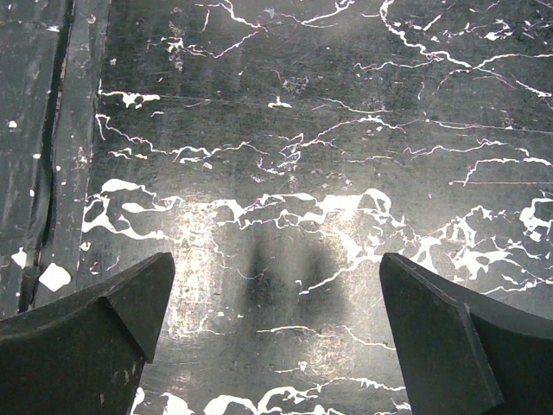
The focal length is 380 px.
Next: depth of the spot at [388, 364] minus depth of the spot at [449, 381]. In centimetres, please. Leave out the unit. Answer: 16.6
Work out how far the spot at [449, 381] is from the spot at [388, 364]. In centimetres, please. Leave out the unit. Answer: 18.3
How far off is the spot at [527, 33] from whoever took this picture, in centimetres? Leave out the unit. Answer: 27.2
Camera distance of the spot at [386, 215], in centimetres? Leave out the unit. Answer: 26.2
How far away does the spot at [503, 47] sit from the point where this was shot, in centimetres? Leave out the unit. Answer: 27.1
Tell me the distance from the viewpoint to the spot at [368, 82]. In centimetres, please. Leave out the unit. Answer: 27.0
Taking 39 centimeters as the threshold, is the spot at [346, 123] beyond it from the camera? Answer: no
